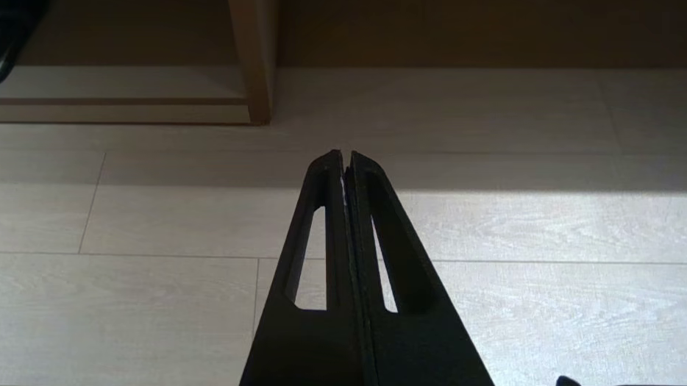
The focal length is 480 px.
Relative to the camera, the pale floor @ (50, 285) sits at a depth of 28 inches.
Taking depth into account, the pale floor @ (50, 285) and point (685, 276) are 38 inches apart.
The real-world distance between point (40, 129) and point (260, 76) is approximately 17 inches.
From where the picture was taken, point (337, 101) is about 35 inches away.
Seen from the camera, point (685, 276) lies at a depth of 30 inches.
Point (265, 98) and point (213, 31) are 7 inches apart.
